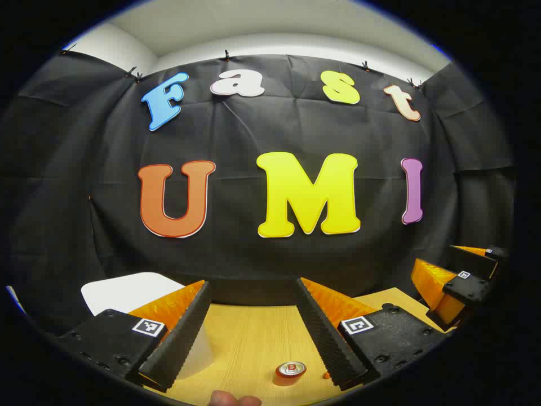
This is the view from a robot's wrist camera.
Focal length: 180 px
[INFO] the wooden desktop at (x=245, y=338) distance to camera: 15.3 inches
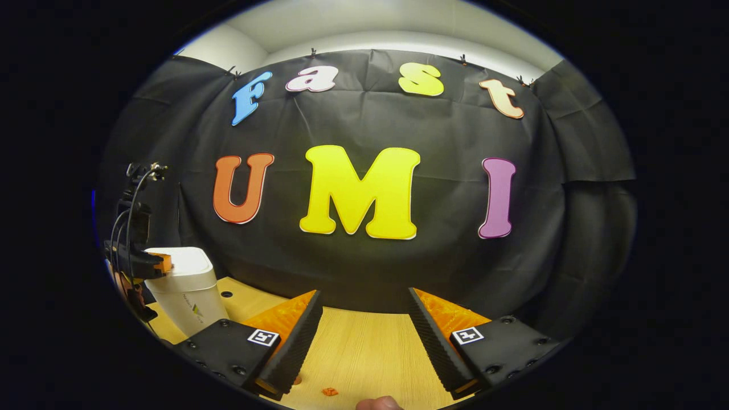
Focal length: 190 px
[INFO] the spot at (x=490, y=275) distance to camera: 20.6 inches
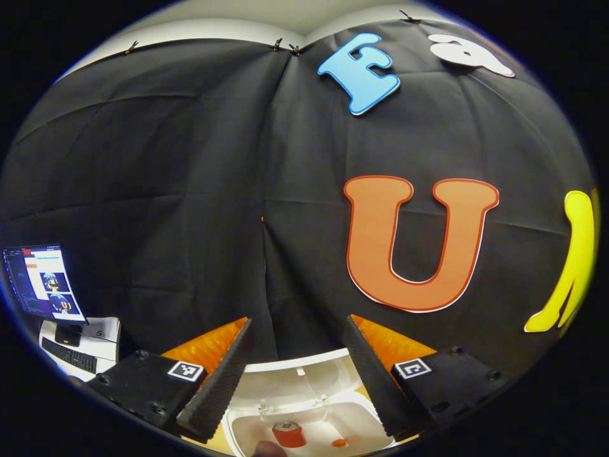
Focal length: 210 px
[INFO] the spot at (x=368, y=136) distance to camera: 15.6 inches
